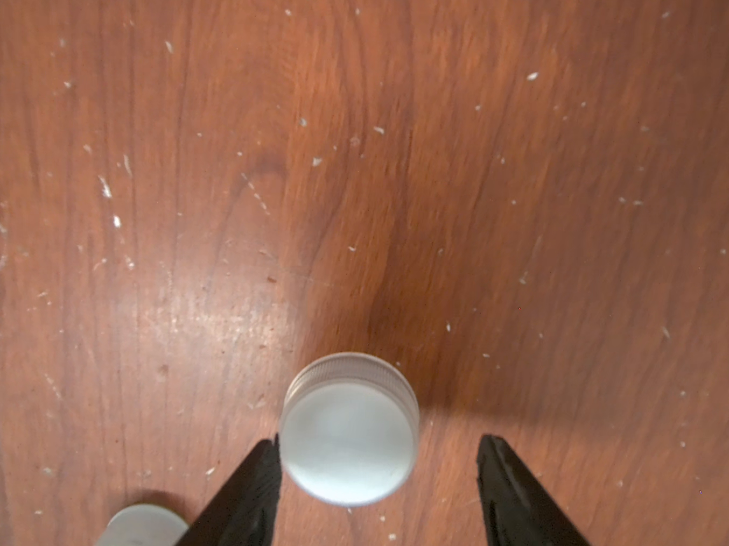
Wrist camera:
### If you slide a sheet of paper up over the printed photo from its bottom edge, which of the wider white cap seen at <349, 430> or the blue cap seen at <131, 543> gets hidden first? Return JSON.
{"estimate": "the blue cap"}

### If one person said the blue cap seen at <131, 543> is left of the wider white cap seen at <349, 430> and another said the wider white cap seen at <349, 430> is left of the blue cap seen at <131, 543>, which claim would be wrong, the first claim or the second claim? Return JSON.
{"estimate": "the second claim"}

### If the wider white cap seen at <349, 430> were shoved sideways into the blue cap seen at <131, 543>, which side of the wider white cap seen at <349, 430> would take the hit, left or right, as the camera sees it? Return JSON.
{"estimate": "left"}

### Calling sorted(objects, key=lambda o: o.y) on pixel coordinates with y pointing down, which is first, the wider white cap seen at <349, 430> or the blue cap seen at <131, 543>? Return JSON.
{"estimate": "the wider white cap"}

